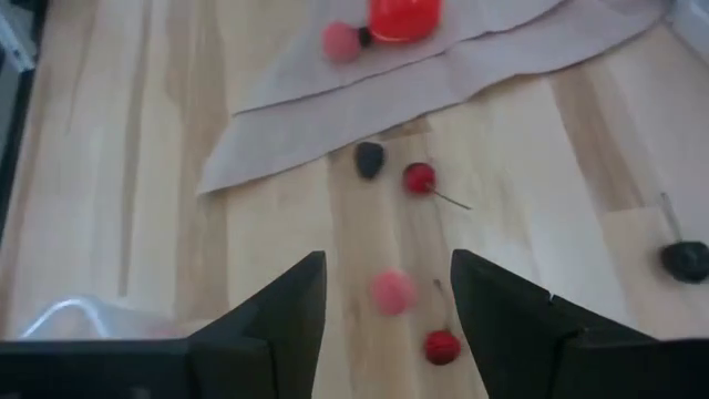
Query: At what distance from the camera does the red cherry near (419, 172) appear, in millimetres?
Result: That's 251 mm.
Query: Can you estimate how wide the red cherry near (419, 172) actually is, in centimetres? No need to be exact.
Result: Maybe 2 cm.
